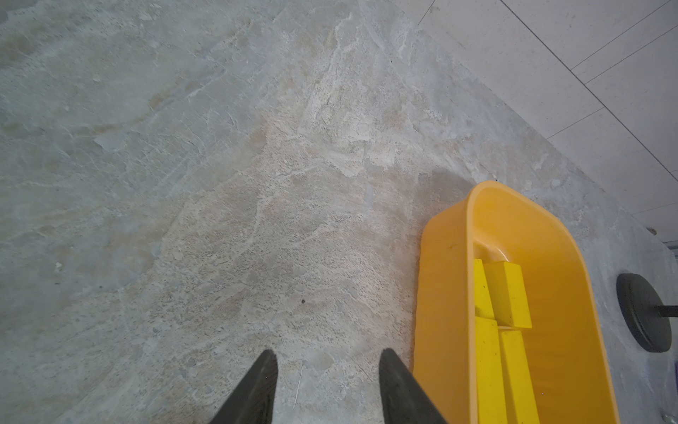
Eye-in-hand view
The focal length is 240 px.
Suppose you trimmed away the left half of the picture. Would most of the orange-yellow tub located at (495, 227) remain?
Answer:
yes
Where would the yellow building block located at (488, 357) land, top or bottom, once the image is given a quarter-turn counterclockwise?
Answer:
top
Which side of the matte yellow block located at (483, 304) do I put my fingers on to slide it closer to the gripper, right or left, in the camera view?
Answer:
right
